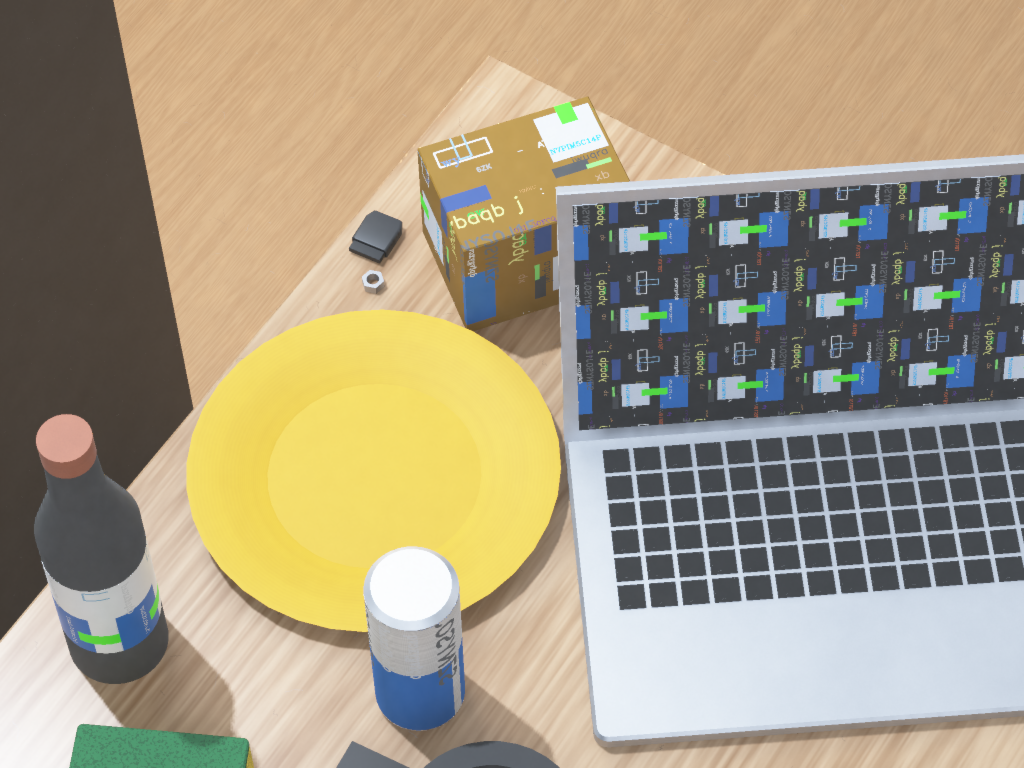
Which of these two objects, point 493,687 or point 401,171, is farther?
point 401,171

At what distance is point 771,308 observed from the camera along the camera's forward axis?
5.777ft

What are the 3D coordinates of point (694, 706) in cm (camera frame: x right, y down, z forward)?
(10.7, 18.8, 171.8)

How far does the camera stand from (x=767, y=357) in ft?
5.854

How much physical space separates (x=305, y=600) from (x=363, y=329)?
196 mm

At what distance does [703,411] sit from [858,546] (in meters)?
0.127

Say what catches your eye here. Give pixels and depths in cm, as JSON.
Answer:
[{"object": "bottle", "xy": [96, 559], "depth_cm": 162.4}, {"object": "box", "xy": [508, 206], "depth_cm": 181.5}]

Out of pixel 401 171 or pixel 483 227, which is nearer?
pixel 483 227

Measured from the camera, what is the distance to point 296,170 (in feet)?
9.938

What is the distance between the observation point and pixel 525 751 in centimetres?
166.5

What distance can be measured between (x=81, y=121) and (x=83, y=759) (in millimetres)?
767

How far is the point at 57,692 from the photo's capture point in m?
1.742

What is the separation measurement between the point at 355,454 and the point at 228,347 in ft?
3.638

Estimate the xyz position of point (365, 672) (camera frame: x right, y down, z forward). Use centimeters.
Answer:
(-8.7, 17.1, 174.6)

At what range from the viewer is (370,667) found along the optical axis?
68.83 inches

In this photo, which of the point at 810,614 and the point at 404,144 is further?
the point at 404,144

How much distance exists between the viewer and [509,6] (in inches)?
123.72

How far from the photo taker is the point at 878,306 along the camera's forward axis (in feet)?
5.792
